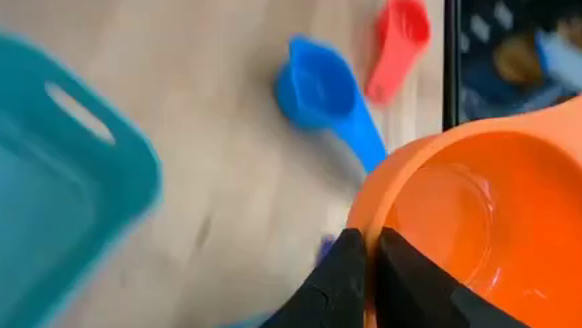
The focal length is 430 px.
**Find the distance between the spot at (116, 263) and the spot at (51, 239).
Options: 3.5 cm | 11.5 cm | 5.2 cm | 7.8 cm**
3.5 cm

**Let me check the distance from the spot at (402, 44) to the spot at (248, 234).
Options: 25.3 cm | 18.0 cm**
25.3 cm

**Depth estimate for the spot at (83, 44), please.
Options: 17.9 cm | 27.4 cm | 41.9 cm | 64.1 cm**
27.4 cm

